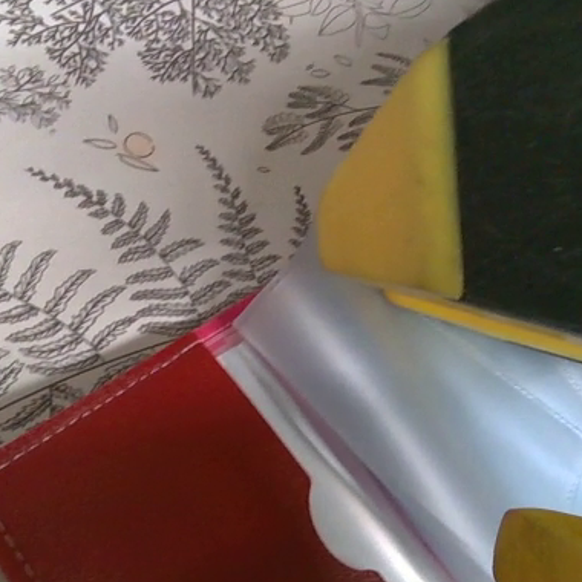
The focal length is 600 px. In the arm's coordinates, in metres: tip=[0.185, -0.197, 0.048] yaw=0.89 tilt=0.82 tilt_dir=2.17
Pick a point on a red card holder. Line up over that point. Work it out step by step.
Red card holder: pixel (146, 526)
Where the gripper would land: (174, 535)
Error right in the image ≈ -0.005 m
Error up in the image ≈ 0.002 m
Image right, in the arm's axes = (cos(yaw), sin(yaw)) = (cos(0.89), sin(0.89)) = (0.629, 0.777)
Image up, in the arm's axes = (-sin(yaw), cos(yaw)) = (-0.777, 0.629)
Move = error right × image right + error up × image up = -0.005 × (0.629, 0.777) + 0.002 × (-0.777, 0.629) = (-0.005, -0.003) m
New position = tip + move = (0.185, -0.197) + (-0.005, -0.003) = (0.180, -0.200) m
Distance to move = √((-0.005)² + (-0.003)²) = 0.006 m
Lined up to begin with (within 0.02 m)? 0.006 < 0.02, so yes
